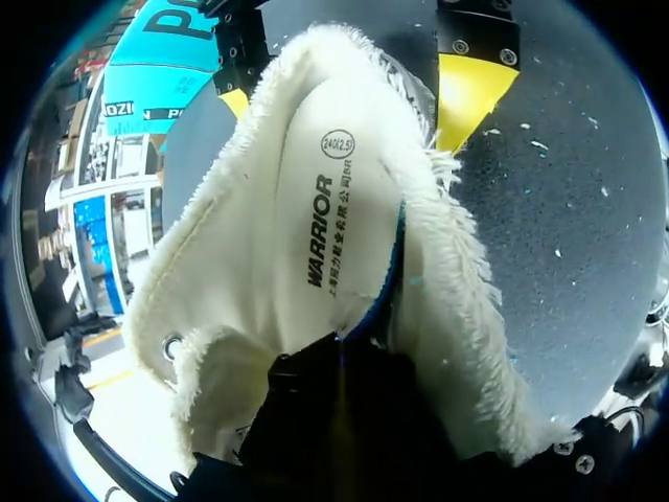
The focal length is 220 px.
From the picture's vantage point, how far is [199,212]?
64 millimetres

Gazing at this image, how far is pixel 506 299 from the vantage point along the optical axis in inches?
2.90

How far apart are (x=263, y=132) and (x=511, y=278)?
11.8cm

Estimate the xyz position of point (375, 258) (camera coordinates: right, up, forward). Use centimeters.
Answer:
(1.4, -0.1, 8.8)

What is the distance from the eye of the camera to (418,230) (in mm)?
69

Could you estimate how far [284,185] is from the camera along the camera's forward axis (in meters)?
0.092

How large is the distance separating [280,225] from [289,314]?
4.4 centimetres

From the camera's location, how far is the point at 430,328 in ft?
0.223

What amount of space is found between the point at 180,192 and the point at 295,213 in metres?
0.297

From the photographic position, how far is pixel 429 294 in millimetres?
67

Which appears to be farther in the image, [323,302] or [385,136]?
[323,302]

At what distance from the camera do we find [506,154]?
0.062 meters

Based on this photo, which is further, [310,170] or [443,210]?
[310,170]

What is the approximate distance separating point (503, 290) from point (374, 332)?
0.198ft

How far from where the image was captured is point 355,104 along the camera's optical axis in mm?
77

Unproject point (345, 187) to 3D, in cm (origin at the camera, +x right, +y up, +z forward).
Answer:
(0.2, 2.8, 8.5)
